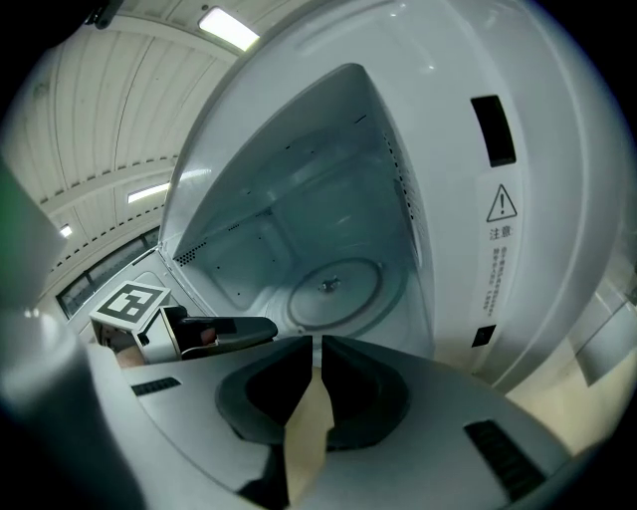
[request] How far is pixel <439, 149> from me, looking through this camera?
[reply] 0.031 m
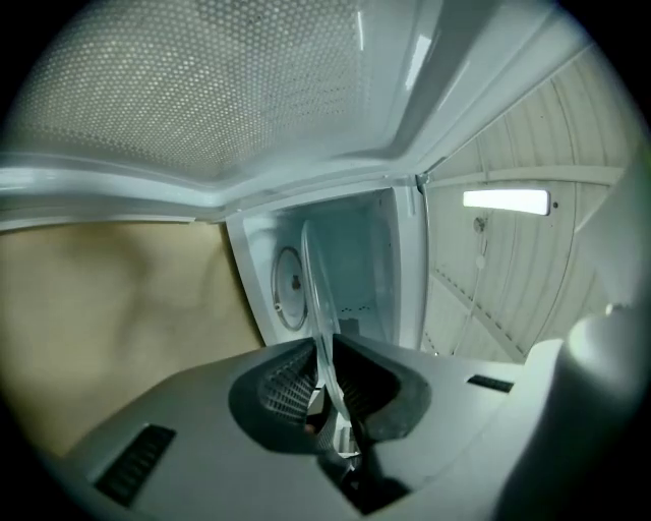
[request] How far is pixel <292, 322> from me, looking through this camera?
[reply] 0.286 m
